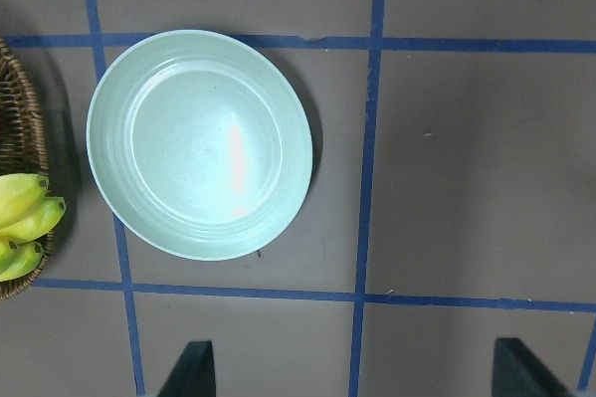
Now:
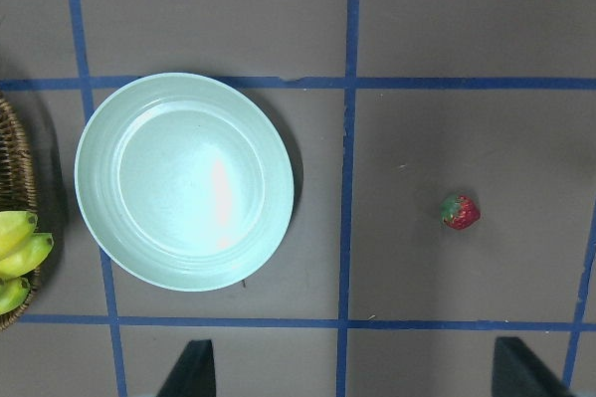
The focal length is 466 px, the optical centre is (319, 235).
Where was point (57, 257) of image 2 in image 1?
[70, 221]
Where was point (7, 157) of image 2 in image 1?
[18, 118]
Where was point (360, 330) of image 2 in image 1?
[377, 305]
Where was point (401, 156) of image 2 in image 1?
[427, 124]
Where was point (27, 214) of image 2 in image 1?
[38, 177]
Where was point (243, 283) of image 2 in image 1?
[258, 253]
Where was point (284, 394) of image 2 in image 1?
[297, 366]
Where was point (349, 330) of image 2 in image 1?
[366, 304]
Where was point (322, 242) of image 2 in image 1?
[341, 213]
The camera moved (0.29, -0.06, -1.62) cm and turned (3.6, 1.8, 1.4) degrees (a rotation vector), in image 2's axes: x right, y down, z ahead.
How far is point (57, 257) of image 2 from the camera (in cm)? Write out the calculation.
Match in image 1: (70, 221)
Lens distortion: small
Corrected for the turn = (70, 221) rotated by (-3.6, -1.8, -1.4) degrees = (51, 257)
Shift in x = 51 - 57 = -6 px, too small to triangulate
Depth ≈ 46.7 cm
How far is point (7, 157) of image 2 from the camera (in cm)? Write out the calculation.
Match in image 1: (18, 118)
Lens distortion: small
Corrected for the turn = (18, 118) rotated by (-3.6, -1.8, -1.4) degrees = (-1, 154)
Shift in x = -1 - 7 = -8 px, too small to triangulate
Depth ≈ 43.0 cm
